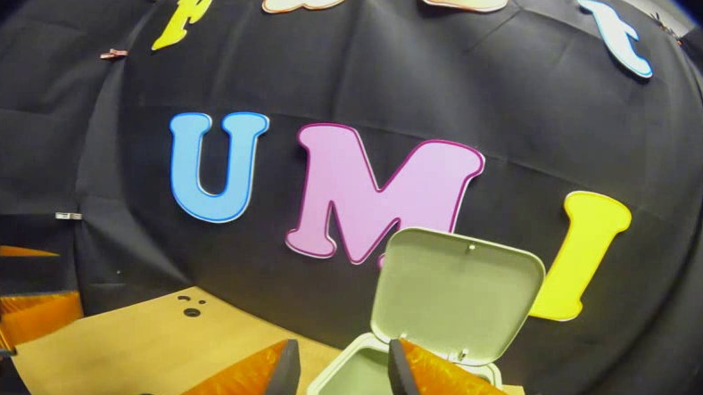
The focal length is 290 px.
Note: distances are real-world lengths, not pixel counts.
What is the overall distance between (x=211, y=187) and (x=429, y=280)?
21.68 inches

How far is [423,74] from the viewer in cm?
46.6

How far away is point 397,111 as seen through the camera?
0.49m

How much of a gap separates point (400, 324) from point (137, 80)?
1.10 metres

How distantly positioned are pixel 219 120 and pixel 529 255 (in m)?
0.66

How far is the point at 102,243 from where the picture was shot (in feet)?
2.25

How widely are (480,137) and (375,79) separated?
225mm

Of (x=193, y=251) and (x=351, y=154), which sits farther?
(x=193, y=251)

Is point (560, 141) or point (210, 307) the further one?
point (210, 307)

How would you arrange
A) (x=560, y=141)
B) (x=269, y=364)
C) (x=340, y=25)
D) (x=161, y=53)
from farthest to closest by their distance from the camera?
(x=161, y=53) > (x=340, y=25) > (x=560, y=141) > (x=269, y=364)

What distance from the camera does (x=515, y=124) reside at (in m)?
0.42

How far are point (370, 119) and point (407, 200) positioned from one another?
177 mm

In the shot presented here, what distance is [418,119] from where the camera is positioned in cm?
47.5

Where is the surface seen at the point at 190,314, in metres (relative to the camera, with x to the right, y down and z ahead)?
(-0.481, 0.383, 0.681)

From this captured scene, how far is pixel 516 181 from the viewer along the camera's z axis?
426mm

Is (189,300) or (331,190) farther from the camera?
(189,300)

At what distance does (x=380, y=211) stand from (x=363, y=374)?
0.32 m

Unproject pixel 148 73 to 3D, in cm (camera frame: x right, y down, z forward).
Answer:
(-65.1, -48.5, 66.7)

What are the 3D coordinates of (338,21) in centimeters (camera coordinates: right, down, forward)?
(-2.5, -43.5, 50.7)

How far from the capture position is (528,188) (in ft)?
1.38

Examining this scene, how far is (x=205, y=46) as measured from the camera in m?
0.57

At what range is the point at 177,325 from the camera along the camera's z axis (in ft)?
1.98

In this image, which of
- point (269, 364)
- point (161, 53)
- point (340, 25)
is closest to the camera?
point (269, 364)
